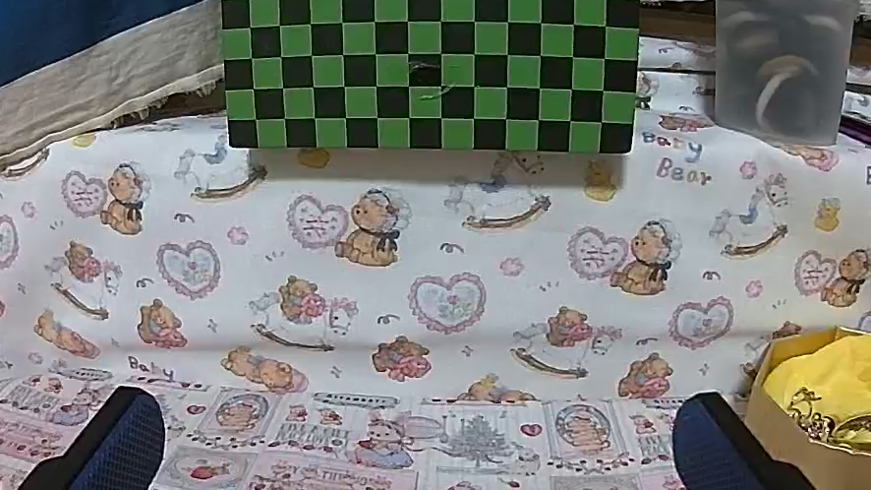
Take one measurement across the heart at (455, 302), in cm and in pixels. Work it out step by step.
Actual size ≈ 3.6 cm
Opposite edges: (410, 307), (485, 300)
Size in pixels = √((485 − 410)² + (307 − 300)²) = 75 px
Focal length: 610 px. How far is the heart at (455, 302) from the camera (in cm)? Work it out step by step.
Distance = focal length × actual size / size in pixels = 610 × 3.6 / 75 = 29.3 cm
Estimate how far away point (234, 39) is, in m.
0.238
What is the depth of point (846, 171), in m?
0.251
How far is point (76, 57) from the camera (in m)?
0.271
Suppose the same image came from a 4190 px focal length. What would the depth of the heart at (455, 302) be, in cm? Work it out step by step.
Distance = focal length × actual size / size in pixels = 4190 × 3.6 / 75 = 201.1 cm
